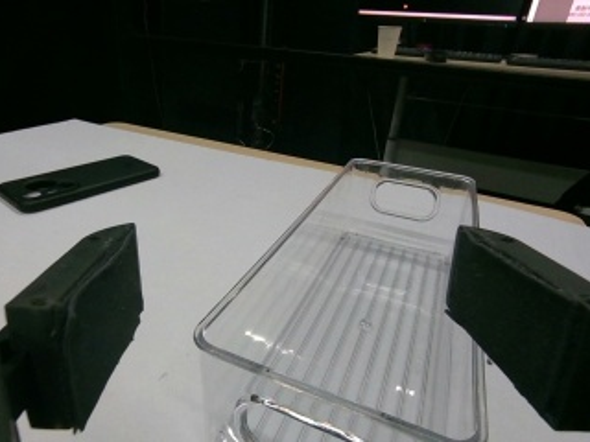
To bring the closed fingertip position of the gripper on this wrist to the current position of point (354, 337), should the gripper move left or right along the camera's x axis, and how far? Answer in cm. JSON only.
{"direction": "right", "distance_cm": 3.8}

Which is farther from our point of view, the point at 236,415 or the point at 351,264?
the point at 351,264

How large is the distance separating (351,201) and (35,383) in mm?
327

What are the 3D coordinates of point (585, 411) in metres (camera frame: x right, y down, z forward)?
(0.050, 0.033, 0.074)

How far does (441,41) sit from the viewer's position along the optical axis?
1849mm

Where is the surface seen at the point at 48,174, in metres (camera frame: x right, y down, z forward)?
(-0.279, -0.054, 0.431)

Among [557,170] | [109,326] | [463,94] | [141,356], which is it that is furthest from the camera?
[463,94]

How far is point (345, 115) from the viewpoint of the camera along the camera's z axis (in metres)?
1.942

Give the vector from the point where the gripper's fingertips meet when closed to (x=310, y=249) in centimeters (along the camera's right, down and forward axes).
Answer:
(1.1, 1.3, 16.5)

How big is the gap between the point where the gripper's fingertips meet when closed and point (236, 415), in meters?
0.080

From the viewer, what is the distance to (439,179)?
1.104ft

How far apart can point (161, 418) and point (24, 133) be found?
0.591 m

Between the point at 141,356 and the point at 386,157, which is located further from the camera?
the point at 386,157

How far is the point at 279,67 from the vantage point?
205.8 centimetres

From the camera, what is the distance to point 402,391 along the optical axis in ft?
0.731

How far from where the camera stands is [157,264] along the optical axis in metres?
0.312

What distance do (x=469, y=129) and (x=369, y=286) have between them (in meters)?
1.733

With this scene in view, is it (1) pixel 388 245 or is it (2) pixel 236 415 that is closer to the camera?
(2) pixel 236 415

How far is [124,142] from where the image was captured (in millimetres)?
592

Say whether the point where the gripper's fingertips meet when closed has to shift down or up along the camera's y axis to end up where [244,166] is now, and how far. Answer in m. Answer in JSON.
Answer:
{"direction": "up", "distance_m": 0.079}

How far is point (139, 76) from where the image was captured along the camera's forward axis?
4.968ft

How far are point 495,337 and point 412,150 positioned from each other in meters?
1.732

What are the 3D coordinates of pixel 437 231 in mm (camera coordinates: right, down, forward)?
(122, 9, 356)

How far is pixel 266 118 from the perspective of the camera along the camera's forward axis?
216.7cm

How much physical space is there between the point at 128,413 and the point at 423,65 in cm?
113.4

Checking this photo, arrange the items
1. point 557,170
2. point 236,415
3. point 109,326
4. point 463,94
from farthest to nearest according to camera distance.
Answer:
point 463,94, point 557,170, point 236,415, point 109,326

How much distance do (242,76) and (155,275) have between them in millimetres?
1680
